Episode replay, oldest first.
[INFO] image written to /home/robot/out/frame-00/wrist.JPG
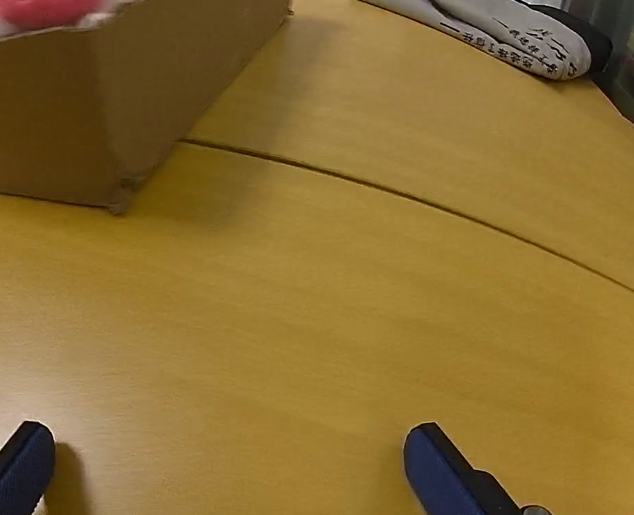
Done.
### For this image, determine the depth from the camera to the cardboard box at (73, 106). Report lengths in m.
0.131 metres

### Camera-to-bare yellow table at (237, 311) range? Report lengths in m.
0.140 metres

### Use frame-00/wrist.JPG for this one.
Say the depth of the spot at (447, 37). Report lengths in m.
0.450 metres

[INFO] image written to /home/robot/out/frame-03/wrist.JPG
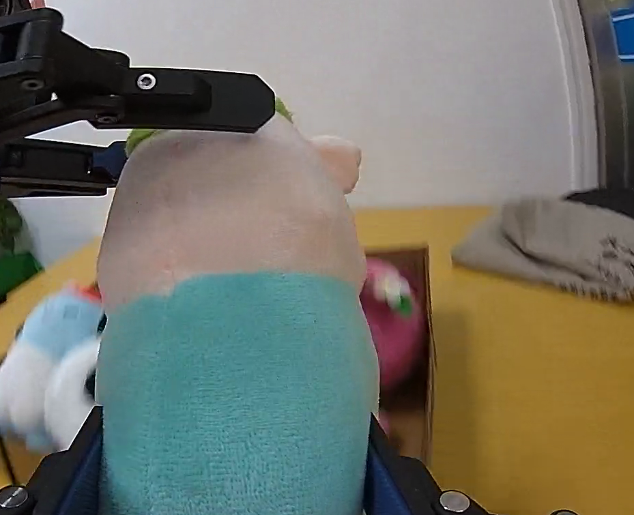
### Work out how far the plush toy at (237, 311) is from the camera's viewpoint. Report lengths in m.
0.108 metres

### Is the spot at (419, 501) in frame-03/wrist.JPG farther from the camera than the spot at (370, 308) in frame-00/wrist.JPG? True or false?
false

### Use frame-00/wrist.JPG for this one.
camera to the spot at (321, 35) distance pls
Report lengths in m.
0.360 metres

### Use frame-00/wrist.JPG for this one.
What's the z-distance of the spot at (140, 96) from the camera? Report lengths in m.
0.155 metres

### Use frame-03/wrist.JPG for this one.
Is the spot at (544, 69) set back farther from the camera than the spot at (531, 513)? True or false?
true

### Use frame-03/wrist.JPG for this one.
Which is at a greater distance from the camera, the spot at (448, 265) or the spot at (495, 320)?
the spot at (448, 265)

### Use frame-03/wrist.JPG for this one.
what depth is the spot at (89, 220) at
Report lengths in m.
1.145 metres

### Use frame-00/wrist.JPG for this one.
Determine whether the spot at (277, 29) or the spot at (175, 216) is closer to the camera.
the spot at (175, 216)

